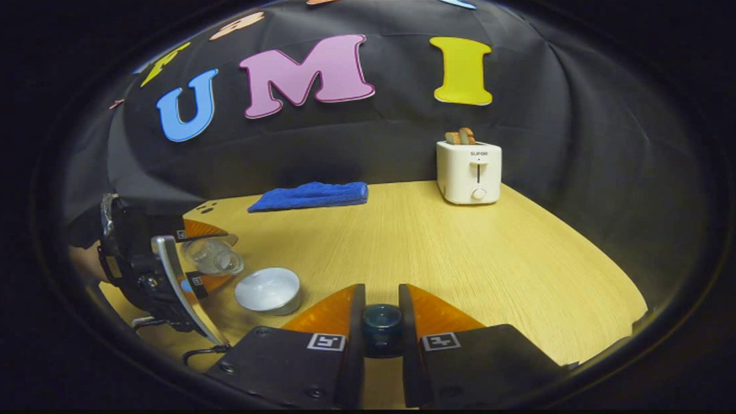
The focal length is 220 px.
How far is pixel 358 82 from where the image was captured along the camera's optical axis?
502 millimetres

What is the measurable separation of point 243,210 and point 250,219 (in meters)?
0.106

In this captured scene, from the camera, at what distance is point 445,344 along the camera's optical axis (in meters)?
0.061

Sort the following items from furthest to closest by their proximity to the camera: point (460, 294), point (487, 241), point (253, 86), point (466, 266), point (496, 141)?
1. point (496, 141)
2. point (253, 86)
3. point (487, 241)
4. point (466, 266)
5. point (460, 294)

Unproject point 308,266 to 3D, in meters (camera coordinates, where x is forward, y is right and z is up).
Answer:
(0.332, -0.100, -0.111)

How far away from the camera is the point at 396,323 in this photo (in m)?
0.094

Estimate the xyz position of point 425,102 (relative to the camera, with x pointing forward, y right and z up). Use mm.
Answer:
(529, 160, 340)

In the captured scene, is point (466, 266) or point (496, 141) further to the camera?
point (496, 141)

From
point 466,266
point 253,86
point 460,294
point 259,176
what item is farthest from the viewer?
point 259,176

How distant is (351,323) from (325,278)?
22.7 cm

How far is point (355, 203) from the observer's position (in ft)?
1.887

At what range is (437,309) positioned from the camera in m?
0.098

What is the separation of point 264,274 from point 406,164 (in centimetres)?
54.5

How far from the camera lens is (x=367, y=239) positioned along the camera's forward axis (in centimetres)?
39.6

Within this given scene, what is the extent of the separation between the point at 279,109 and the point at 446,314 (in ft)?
2.199

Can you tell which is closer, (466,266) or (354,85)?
(466,266)

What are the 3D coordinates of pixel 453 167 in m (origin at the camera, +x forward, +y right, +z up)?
(0.451, 0.192, 0.103)

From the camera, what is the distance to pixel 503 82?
0.452 m

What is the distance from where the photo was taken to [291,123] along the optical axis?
57.3 centimetres

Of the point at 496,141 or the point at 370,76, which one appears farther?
the point at 496,141

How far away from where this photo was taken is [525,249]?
0.284 m

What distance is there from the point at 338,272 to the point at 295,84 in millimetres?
567

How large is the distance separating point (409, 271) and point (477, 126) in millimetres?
540
